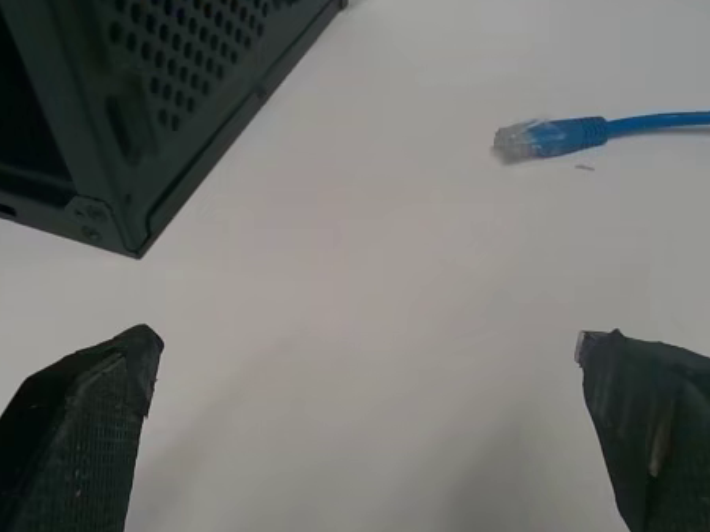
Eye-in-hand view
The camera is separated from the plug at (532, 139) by 226 mm.
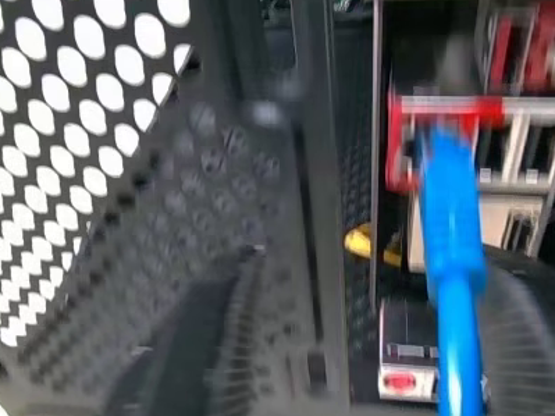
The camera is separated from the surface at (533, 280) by 75 mm.
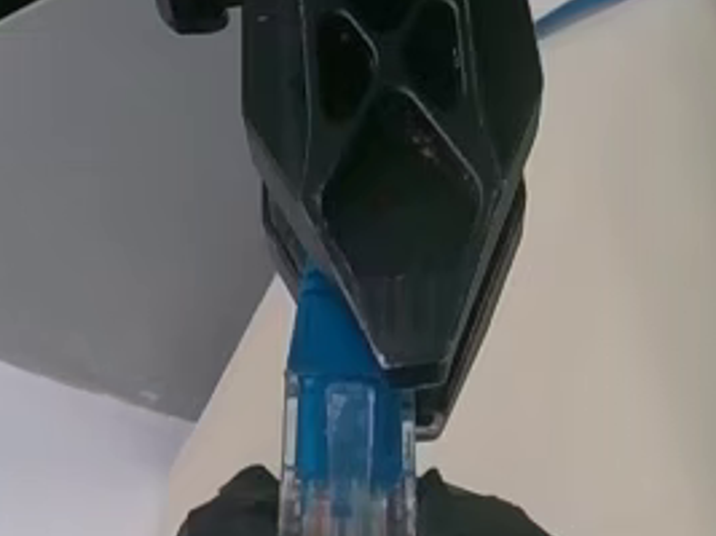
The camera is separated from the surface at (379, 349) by 97 mm.
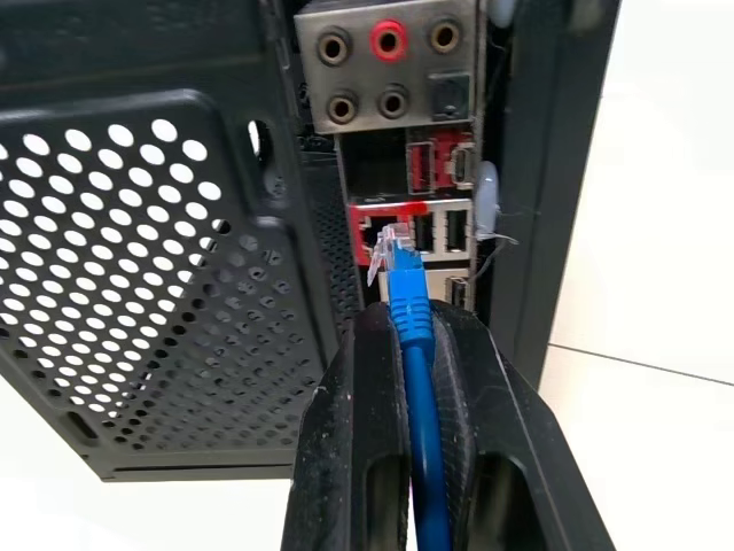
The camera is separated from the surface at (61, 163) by 103 mm.
